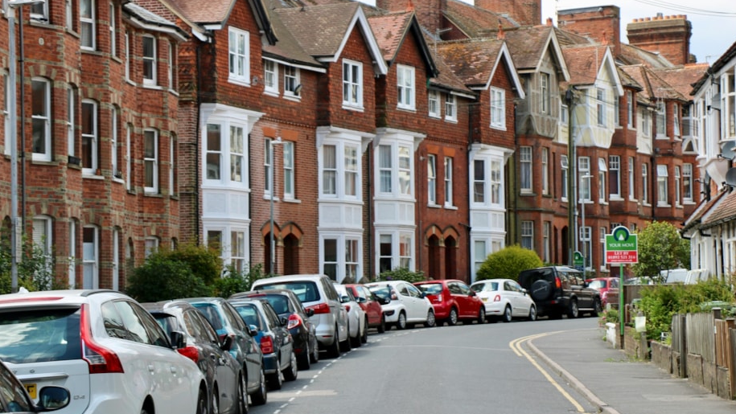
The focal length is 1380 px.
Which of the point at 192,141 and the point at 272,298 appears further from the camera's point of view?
the point at 192,141

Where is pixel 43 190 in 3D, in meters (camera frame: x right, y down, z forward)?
(-7.24, -0.36, 30.74)

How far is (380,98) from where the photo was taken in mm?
52438

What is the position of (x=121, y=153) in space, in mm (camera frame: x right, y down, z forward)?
(-6412, -1383, 35939)

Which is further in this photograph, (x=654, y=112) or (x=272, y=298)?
(x=654, y=112)

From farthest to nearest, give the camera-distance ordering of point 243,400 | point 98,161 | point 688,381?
1. point 98,161
2. point 688,381
3. point 243,400

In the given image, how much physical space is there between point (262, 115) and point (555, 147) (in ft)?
78.1

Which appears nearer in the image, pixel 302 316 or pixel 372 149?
pixel 302 316

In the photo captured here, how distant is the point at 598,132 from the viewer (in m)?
69.2

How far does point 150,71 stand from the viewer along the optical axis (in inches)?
1540

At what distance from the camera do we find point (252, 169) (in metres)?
45.1

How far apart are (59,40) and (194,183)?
11950mm

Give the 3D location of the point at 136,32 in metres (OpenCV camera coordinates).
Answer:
(-6.39, -4.81, 38.03)

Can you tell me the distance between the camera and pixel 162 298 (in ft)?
114

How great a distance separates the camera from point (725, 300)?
24.8 m

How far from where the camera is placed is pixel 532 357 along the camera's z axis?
1145 inches

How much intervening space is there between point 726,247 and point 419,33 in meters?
22.9

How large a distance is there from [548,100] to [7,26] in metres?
37.6

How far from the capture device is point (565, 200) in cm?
6702

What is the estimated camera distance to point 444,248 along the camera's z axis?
57.5 m

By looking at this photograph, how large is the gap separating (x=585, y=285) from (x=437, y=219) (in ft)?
22.3

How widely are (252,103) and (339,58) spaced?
5.64 m

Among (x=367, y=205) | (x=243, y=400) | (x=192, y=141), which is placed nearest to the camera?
(x=243, y=400)
